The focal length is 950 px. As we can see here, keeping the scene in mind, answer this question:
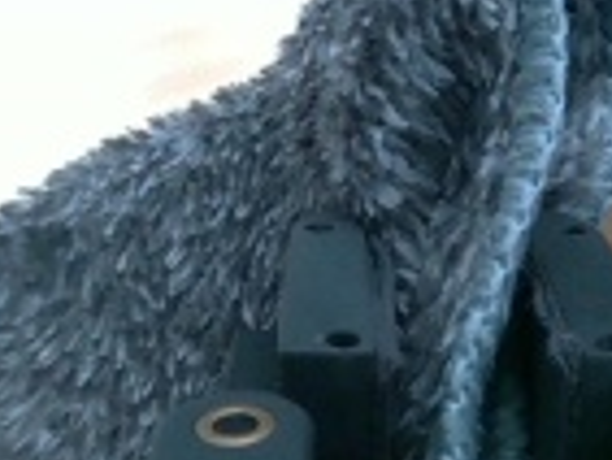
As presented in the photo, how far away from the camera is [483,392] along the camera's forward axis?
9.2 cm

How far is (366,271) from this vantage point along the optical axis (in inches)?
3.84

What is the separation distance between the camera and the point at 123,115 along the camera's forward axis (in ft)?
1.30

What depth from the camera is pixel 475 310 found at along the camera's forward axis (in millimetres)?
93

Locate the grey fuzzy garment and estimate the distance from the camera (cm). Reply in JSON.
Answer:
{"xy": [414, 188], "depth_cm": 10.7}

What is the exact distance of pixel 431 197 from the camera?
106mm

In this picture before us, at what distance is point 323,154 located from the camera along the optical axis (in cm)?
12.0

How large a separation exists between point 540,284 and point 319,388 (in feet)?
0.08

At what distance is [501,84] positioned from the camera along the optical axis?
0.331ft

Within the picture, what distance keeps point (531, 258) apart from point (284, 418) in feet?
0.11

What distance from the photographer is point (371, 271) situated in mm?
99

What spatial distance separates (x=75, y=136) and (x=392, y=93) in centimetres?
28.8

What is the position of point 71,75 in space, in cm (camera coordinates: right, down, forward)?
(-9.8, -6.4, 41.4)

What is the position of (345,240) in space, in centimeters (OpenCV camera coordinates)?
(0.4, 0.1, 10.3)

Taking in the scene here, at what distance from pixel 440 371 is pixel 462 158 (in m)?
0.03
